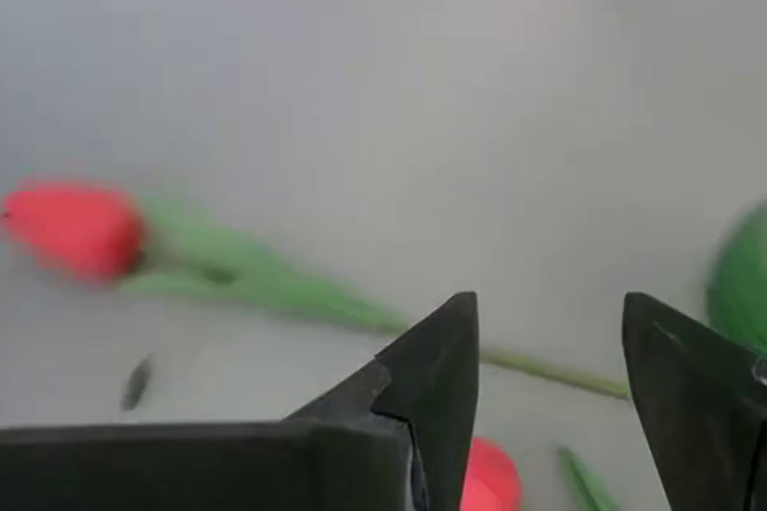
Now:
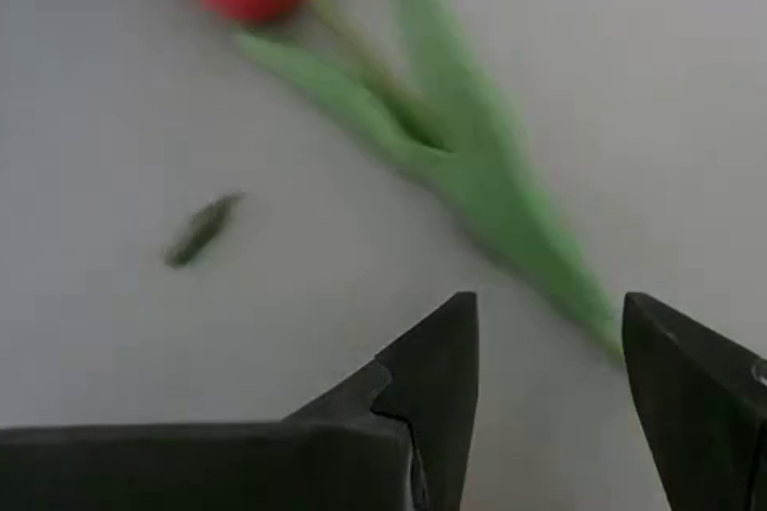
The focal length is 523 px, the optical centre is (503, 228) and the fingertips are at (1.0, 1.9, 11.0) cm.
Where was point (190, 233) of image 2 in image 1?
[130, 391]
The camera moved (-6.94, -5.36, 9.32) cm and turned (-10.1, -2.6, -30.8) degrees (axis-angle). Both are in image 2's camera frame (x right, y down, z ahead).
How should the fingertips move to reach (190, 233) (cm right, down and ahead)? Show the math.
In image 1: (130, 391)
Lens distortion: small
Corrected for the turn = (130, 391) rotated by (10.1, 2.6, 30.8) degrees = (160, 98)
Disparity in y = 98 - 233 = -135 px
Pixels from centre = 98 - 228 = -130 px
Depth = (focal length * move down - pixels from centre * move ahead) / disparity = (523 * (-5.36) - (-130) * 9.32) / (-135) = (-2803.28 - (-1211.6)) / (-135) = -1591.68 / (-135) = 11.8 cm
Right of the camera = (x - centre x) * depth / focal length = (190 - 503) * 11.8 / 523 = -7.1 cm
Down from the camera = (y - centre y) * depth / focal length = (233 - 228) * 11.8 / 523 = 0.1 cm
From the fingertips = (right, down, depth) - fingertips = (-7.1, 0.1, 11.8) - (1.0, 1.9, 11.0) = (-8.1, -1.8, 0.8) cm
Between the fingers? no
